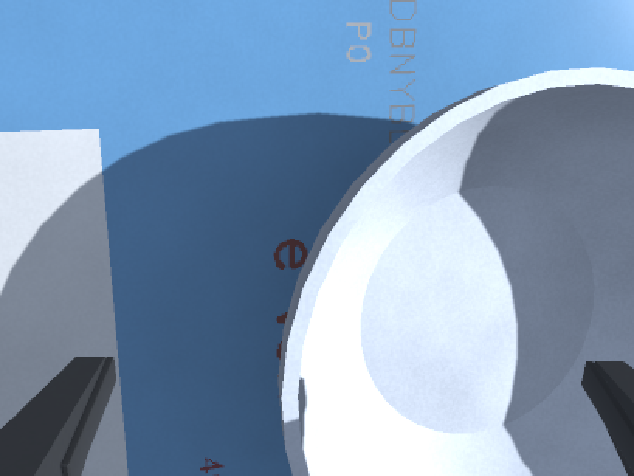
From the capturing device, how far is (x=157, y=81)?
0.479 ft

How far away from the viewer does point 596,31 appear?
6.76 inches

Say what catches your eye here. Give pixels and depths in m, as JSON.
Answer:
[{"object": "bowl", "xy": [499, 309], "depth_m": 0.176}]

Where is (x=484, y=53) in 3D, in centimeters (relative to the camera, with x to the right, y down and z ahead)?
(3.9, -4.3, 16.5)

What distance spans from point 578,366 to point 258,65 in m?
0.113

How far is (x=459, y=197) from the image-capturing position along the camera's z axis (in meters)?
0.166

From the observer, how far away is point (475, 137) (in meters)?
0.152

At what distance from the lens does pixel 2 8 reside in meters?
0.135

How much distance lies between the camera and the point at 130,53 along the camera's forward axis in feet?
0.470

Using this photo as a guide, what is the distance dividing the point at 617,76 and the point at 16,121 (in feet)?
0.382

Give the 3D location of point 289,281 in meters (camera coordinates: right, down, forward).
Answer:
(-0.006, 0.010, 0.164)

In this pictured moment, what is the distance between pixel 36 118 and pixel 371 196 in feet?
0.231

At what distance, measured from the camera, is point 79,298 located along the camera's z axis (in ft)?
0.496

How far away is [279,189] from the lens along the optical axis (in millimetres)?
158
